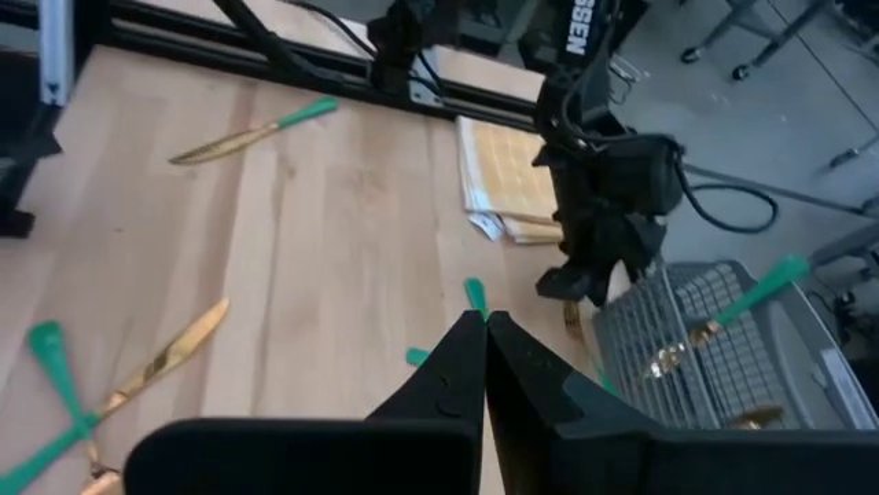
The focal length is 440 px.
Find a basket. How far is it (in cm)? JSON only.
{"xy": [771, 363], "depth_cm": 45.3}
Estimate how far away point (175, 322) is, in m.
0.410
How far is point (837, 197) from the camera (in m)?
2.999
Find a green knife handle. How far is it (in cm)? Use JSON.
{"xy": [789, 270], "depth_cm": 42.9}
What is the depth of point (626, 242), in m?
0.480
